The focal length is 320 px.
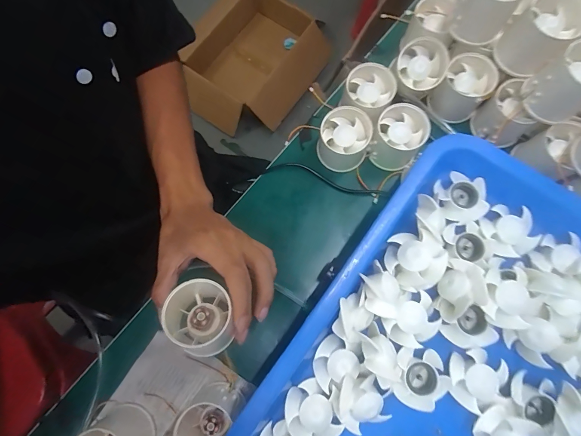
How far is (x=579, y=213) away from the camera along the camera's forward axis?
0.837 ft

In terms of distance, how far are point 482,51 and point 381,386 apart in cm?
34.1

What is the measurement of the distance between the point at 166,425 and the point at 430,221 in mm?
308

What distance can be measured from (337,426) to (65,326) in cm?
72.6

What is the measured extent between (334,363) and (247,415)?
0.248 ft

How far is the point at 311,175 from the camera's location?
14.30 inches

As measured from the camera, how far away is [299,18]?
116.0cm

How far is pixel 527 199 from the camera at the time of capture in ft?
0.877

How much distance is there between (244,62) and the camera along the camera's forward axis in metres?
1.231

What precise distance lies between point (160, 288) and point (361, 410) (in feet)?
0.600

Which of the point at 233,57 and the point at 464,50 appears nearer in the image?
the point at 464,50

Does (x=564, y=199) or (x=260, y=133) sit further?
(x=260, y=133)

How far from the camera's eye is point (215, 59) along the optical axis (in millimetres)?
1232

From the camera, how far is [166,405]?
0.316 metres

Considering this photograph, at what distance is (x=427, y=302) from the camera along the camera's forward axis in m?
0.257

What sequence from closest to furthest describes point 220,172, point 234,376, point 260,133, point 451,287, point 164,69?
point 451,287, point 234,376, point 164,69, point 220,172, point 260,133

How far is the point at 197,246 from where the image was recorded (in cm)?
27.3

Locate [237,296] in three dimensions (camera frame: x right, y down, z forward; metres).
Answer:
(-0.042, 0.061, 0.251)

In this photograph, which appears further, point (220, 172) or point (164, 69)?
point (220, 172)

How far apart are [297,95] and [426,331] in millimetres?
1107

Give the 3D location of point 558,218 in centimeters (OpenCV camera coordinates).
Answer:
(22.0, 0.0, 26.3)

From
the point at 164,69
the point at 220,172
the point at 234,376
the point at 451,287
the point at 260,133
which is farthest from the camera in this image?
the point at 260,133

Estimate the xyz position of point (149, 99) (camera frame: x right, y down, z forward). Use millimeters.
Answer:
(-157, -131, 355)
